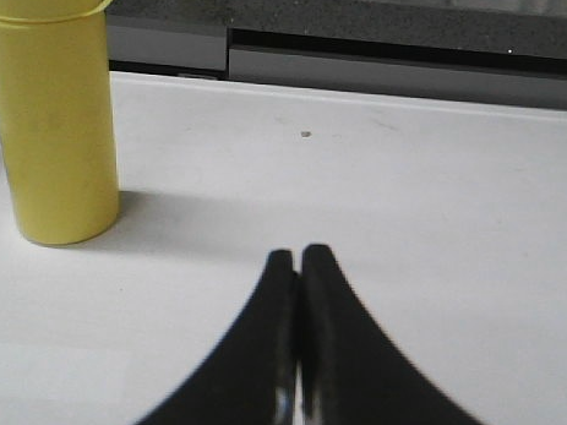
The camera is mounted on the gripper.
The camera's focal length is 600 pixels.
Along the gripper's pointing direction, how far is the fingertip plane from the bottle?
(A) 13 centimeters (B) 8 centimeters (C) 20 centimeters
(C) 20 centimeters
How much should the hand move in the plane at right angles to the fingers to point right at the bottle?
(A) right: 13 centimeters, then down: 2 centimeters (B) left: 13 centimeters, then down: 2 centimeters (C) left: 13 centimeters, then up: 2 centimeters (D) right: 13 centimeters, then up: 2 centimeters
(C) left: 13 centimeters, then up: 2 centimeters
